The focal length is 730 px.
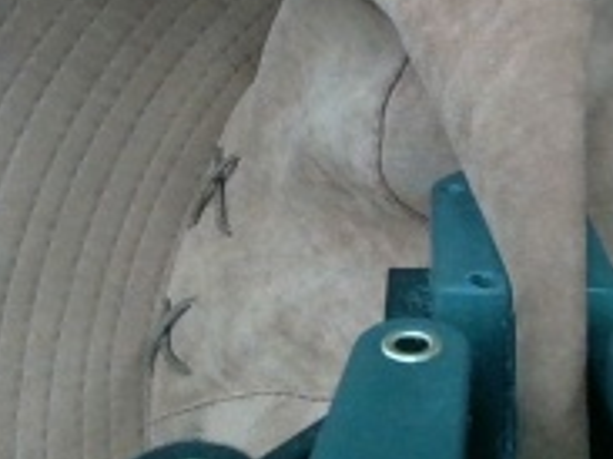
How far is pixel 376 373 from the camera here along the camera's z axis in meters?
0.070

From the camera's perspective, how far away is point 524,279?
0.082m

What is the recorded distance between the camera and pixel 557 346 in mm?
79

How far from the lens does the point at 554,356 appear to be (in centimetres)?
7.9

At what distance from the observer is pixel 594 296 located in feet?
0.261

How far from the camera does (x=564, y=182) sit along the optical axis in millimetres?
81

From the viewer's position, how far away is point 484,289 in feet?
0.265

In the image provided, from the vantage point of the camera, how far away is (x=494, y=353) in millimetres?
81
